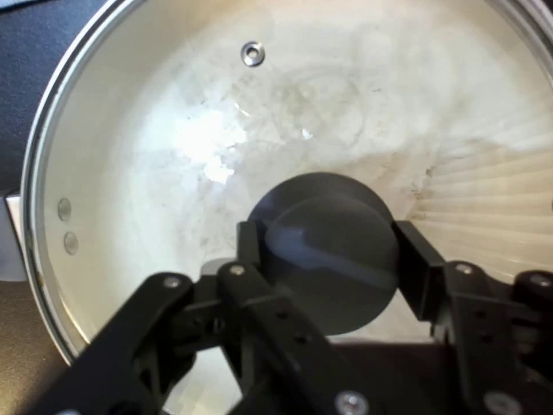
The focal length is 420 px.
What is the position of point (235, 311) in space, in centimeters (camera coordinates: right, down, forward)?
(-1.0, 2.6, 10.7)

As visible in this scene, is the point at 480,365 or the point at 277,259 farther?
the point at 277,259

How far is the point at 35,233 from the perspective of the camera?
0.626ft

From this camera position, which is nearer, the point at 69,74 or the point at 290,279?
the point at 290,279

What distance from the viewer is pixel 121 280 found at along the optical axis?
0.686 feet

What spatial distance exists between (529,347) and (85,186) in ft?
0.603

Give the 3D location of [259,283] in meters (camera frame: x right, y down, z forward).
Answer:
(-0.005, 0.021, 0.118)

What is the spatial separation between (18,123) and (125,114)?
4.07 inches

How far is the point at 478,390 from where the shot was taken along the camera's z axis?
0.074 m

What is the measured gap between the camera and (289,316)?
96 mm

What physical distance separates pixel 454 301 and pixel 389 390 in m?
0.034

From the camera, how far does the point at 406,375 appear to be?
88 mm

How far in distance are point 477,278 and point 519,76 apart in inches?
4.46

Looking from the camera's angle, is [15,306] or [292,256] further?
[15,306]

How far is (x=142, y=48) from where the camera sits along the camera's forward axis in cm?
17.8

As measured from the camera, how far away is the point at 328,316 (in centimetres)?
15.3

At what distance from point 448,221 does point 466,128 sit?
0.148 feet

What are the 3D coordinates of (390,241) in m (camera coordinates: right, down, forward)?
(0.040, 0.012, 0.152)

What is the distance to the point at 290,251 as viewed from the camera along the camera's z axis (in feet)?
0.488

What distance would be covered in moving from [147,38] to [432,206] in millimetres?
155

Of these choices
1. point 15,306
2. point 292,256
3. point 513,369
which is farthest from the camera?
point 15,306

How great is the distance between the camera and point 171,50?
18.2 centimetres

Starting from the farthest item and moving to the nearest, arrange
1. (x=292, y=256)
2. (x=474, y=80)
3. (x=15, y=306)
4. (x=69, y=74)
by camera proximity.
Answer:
(x=15, y=306), (x=474, y=80), (x=69, y=74), (x=292, y=256)
